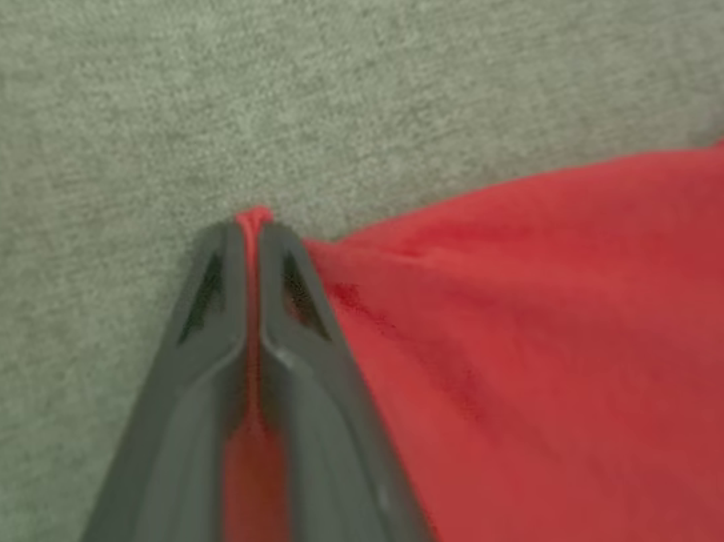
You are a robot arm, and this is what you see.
camera range to the point at (239,75): 90 mm.
camera range to the point at (368,337): 98 mm.
camera range to the point at (303,350): 77 mm.
camera range to the point at (279,256): 86 mm.
camera range to the point at (126,117): 83 mm.
